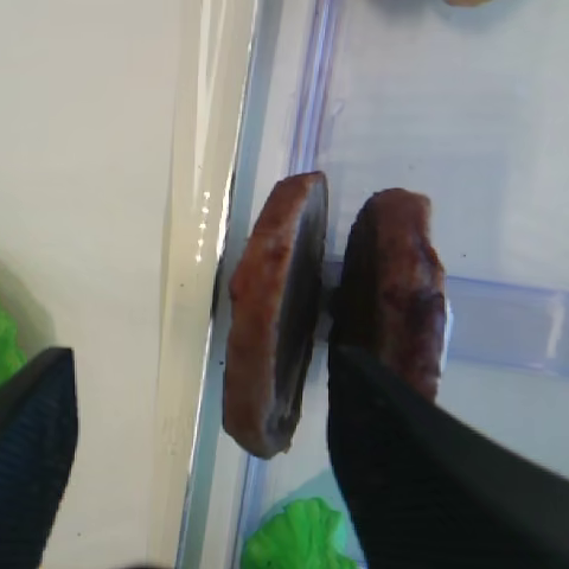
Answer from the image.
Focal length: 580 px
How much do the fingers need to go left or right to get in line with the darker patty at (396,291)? right: 4.8 cm
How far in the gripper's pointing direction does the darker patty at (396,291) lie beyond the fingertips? 2.5 cm
